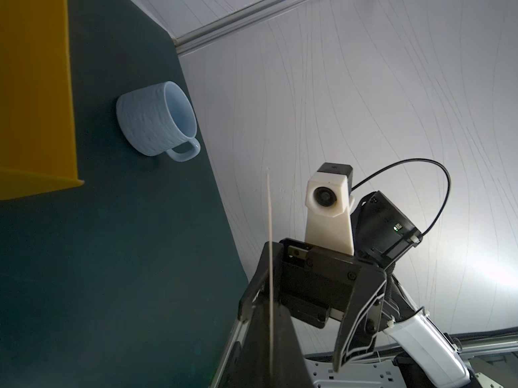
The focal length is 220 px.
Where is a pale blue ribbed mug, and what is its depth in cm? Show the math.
Location: (156, 117)
Edges: (124, 136), (195, 115)
Apparent size = √((195 − 124)² + (136 − 115)²) = 74 px
True size ≈ 12.0 cm
Depth = focal length × true size / apparent size = 220 × 12.0 / 74 = 35.7 cm
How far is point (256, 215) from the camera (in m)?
0.69
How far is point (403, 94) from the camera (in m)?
0.60
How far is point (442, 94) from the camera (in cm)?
59.3
